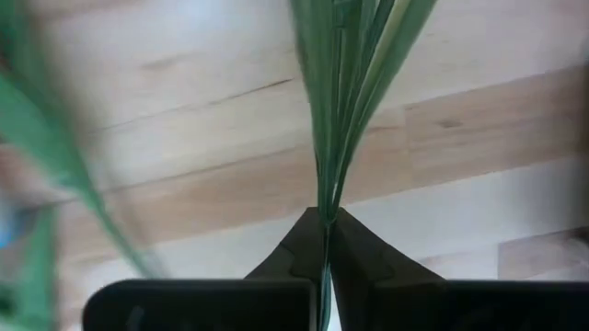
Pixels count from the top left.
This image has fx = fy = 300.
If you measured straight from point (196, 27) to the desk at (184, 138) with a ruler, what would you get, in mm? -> 51 millimetres
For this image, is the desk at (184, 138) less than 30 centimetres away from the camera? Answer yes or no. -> yes
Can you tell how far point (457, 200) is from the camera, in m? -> 0.155 metres
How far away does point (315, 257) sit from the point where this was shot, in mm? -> 68 millimetres
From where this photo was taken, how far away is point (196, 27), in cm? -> 12.8 centimetres
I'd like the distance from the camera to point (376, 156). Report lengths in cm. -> 14.7 centimetres
